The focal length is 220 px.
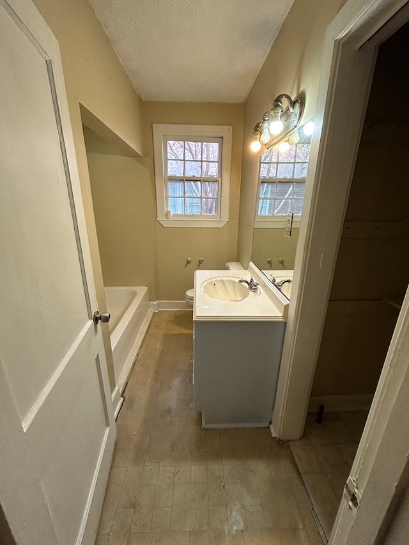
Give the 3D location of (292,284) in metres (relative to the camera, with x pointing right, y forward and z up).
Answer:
(0.48, 1.17, -0.07)

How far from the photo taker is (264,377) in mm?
1356

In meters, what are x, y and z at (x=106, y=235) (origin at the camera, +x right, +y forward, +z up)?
(-1.24, 2.75, 0.47)

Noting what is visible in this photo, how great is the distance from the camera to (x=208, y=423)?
57.6 inches

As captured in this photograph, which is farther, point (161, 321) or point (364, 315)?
point (161, 321)

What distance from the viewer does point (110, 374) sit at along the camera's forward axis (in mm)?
1512

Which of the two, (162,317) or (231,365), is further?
(162,317)

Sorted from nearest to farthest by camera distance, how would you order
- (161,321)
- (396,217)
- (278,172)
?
1. (396,217)
2. (278,172)
3. (161,321)

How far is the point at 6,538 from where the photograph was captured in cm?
47

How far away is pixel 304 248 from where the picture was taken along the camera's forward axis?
1.04 m

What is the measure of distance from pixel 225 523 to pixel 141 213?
2681 millimetres

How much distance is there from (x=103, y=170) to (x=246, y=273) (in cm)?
204

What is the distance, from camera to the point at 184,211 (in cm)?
277

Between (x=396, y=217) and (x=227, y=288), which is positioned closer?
(x=396, y=217)

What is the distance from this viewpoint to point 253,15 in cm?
129

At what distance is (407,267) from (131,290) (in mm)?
2671

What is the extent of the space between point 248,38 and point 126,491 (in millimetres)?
2836

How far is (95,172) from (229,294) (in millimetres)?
2120

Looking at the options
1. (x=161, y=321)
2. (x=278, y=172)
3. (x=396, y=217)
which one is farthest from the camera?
(x=161, y=321)

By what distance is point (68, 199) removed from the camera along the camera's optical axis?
0.84 meters

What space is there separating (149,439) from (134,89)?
2.96 meters

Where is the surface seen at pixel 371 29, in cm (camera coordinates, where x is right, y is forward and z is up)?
(56, 72, 81)

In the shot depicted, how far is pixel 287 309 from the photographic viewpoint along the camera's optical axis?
1.23m
